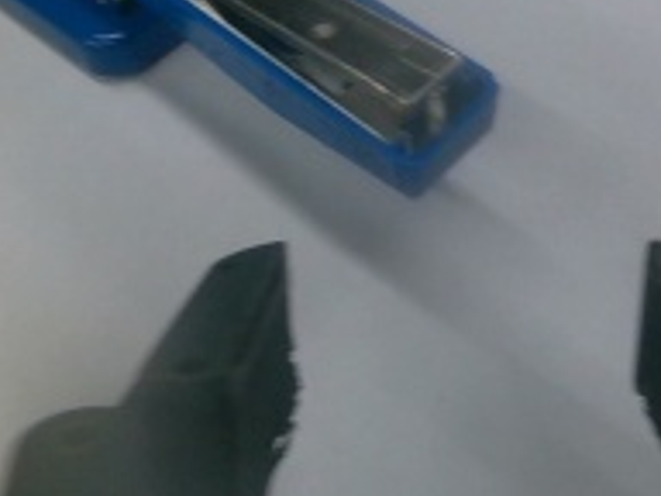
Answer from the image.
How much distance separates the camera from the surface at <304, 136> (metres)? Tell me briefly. The distance between the lens and the surface at <304, 136> is 0.163m.
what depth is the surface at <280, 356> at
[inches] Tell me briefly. The surface at <280, 356> sits 3.4in from the camera.
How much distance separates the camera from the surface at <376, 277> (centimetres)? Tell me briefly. Measured from the camera, the surface at <376, 277> is 14.6cm away.
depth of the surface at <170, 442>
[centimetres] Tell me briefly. The range from the camera to the surface at <170, 442> is 7.0cm.
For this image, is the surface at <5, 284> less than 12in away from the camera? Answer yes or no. Yes
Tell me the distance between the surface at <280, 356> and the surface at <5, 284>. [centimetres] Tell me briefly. The surface at <280, 356> and the surface at <5, 284> sit about 9.1cm from each other.
